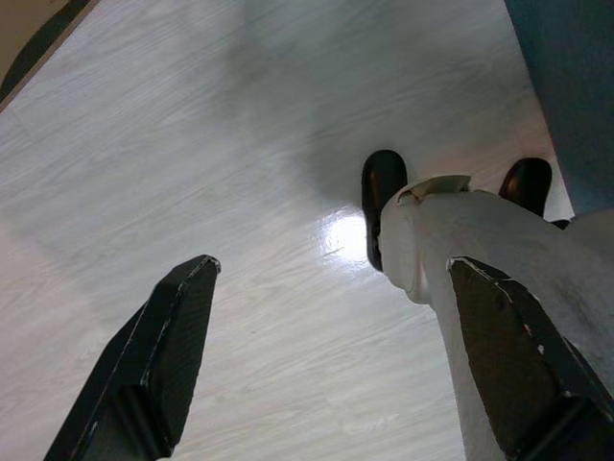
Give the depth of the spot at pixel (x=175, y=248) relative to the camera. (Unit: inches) Approx. 25.4 in
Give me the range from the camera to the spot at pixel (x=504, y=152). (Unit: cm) Approx. 58.3 cm
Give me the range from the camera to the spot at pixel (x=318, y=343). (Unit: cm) Approx. 67.6 cm
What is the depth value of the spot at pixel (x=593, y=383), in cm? Approx. 6.7 cm
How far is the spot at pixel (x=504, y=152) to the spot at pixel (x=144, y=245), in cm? Approx. 58.8 cm
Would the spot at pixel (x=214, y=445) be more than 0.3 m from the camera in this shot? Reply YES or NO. YES
